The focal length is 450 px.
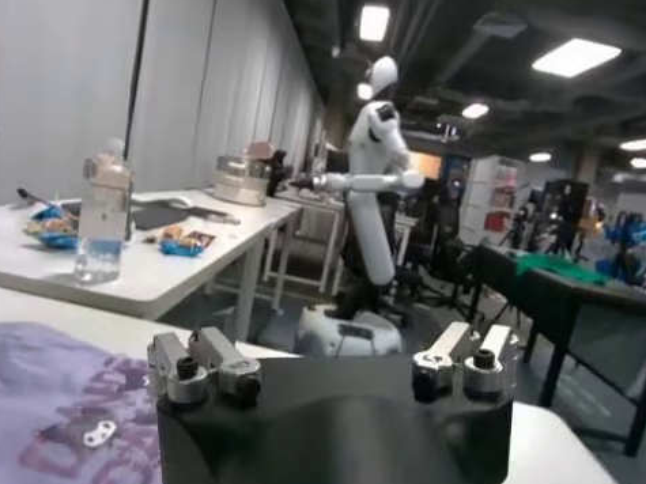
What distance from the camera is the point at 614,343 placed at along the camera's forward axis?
2252 millimetres

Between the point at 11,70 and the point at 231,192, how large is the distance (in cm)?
108.5

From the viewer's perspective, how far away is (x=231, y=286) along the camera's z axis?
11.515 feet

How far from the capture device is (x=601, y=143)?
7042 mm

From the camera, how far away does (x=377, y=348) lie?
2.218 metres

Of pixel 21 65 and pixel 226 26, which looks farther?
pixel 226 26

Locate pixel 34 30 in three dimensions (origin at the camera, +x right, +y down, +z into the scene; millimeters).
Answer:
(-1333, -977, 2123)

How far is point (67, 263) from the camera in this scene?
31.70 inches

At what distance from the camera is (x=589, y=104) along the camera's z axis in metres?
6.746

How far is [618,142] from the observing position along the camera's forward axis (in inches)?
272.79

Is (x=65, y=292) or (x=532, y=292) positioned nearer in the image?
(x=65, y=292)

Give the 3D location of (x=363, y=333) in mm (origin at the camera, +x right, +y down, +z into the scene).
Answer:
(208, 466, 2284)

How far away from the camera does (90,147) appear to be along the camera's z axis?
271.1cm

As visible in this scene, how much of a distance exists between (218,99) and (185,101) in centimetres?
76.7

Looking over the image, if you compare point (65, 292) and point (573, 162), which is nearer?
point (65, 292)

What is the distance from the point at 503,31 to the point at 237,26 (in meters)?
3.056

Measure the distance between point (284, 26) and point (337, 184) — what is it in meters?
5.586

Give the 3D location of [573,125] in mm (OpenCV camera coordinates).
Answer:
(3915, -1817, 6919)

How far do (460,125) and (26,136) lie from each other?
22.142 feet

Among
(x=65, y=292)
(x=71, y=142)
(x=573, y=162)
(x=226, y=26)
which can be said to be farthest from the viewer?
(x=573, y=162)

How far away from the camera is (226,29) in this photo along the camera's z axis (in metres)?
4.436

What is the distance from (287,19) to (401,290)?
4839mm

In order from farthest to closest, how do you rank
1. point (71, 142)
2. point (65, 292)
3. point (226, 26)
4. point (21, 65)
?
point (226, 26) > point (71, 142) > point (21, 65) > point (65, 292)
